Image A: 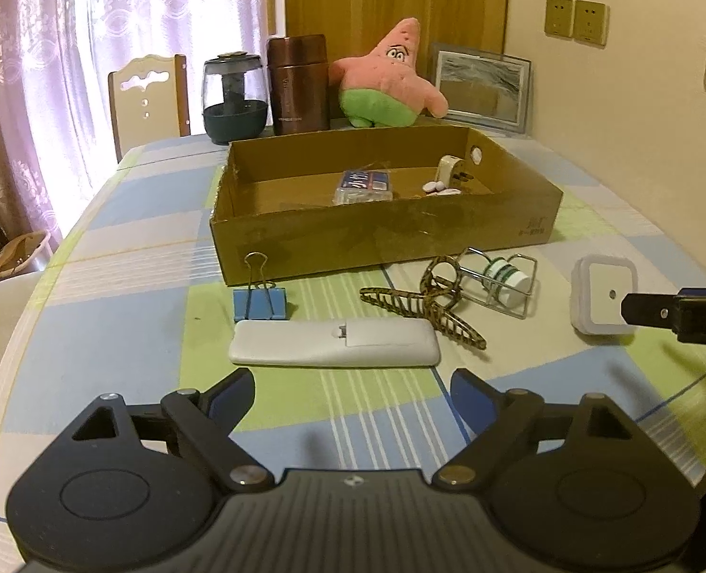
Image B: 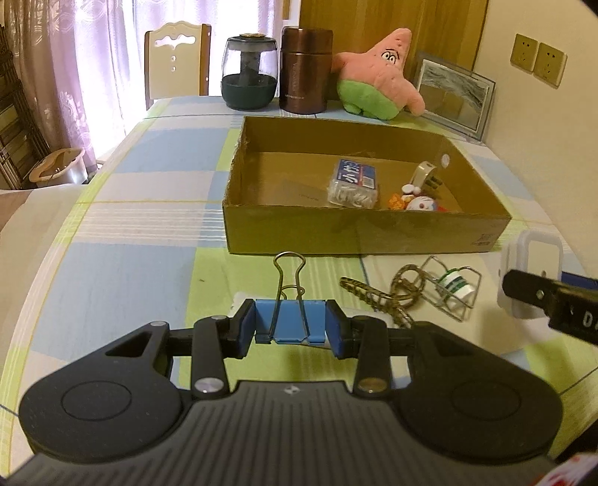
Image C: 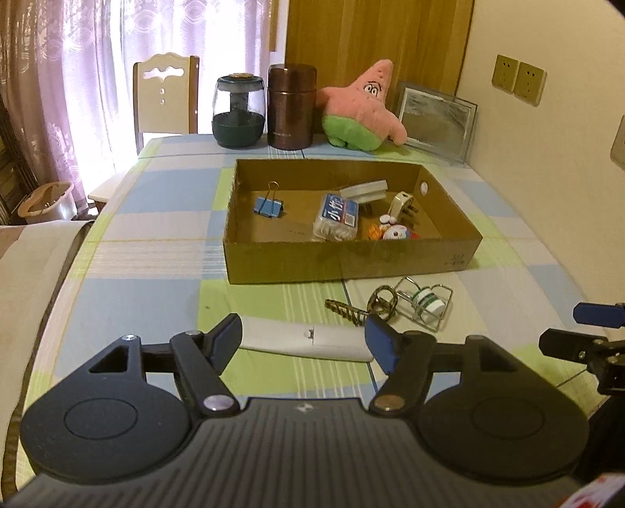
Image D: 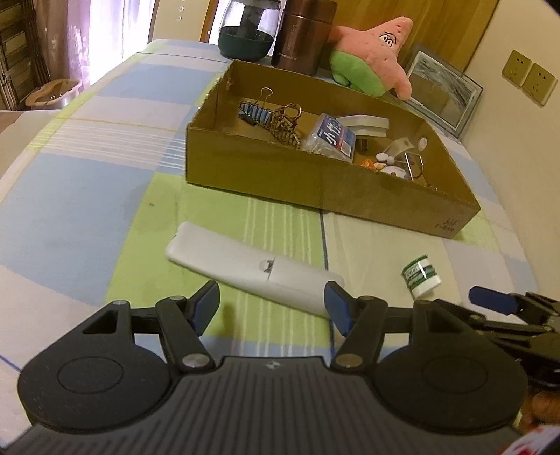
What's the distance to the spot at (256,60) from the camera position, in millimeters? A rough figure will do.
518
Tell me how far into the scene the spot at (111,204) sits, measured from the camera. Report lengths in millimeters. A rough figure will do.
210
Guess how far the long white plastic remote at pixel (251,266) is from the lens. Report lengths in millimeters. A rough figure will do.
196
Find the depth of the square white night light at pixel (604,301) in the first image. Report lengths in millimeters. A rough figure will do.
234
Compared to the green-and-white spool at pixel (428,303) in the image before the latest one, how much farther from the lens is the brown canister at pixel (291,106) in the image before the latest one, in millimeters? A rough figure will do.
277
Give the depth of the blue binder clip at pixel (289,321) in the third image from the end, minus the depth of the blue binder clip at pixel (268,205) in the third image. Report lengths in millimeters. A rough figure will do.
-300
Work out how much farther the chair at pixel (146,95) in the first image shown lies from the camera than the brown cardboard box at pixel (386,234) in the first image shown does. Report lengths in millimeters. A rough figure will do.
718
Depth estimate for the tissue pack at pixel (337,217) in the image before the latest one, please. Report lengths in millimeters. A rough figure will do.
395
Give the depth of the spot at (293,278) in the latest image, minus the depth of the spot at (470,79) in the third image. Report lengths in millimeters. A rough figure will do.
-430
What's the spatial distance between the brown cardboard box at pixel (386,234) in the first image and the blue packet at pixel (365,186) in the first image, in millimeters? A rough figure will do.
79
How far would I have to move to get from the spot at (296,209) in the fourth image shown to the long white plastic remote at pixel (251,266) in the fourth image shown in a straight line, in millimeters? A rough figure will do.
91
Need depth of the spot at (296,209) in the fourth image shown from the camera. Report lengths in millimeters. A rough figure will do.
263
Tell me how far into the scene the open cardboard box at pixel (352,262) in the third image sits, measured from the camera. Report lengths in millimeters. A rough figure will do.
343
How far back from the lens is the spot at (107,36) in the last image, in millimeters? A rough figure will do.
1062
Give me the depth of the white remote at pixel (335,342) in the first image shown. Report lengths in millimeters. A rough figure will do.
239
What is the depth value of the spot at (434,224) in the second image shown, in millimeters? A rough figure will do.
266
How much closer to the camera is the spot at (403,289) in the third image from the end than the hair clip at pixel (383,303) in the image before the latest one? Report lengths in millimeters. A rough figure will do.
58
